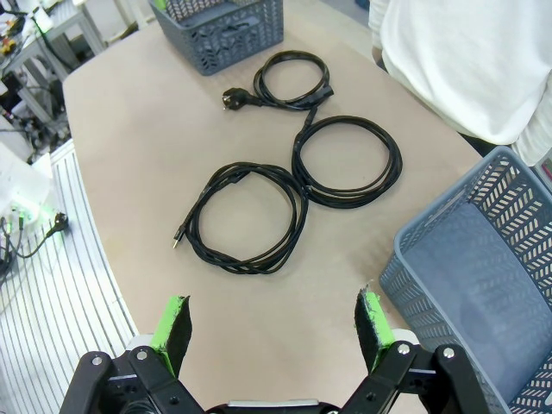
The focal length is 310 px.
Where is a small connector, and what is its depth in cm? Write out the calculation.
Location: (236, 98)
Edge pixels: (222, 99), (259, 99)
Size in pixels = 259 - 222 = 37 px
Real size ≈ 6.3 cm
Distance from the camera = focal length · real size / size in pixels = 310 · 6.3 / 37 = 52.8 cm
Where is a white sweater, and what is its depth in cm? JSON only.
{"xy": [474, 58], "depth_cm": 36.1}
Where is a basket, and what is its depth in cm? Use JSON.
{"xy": [467, 278], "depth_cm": 36.5}
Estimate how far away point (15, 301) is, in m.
0.563
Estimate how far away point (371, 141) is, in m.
0.475
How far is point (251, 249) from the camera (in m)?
0.420
